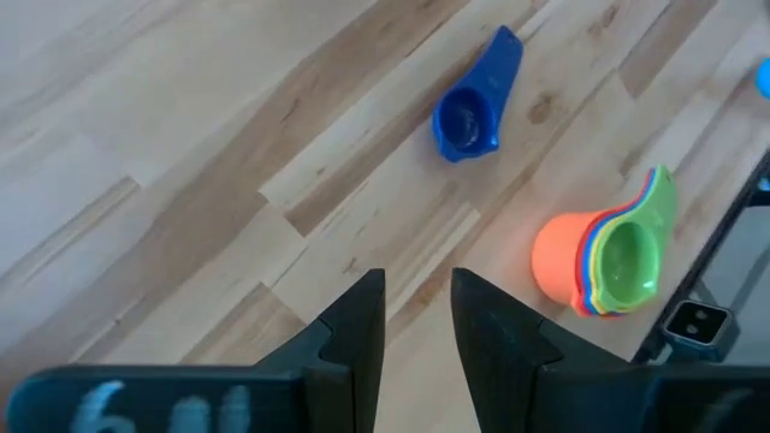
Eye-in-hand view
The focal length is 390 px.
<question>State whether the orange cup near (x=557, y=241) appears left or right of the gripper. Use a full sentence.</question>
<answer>The side of the gripper that the orange cup near (x=557, y=241) is on is the right.</answer>
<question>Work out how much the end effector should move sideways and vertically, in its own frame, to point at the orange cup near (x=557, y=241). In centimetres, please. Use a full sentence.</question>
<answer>The in-plane displacement from the gripper axis to the orange cup near (x=557, y=241) amounts to 12.4 centimeters to the right and 6.6 centimeters down.</answer>
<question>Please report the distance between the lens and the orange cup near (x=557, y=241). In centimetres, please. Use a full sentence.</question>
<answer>Along the camera's viewing axis, the orange cup near (x=557, y=241) is 30.8 centimeters out.</answer>
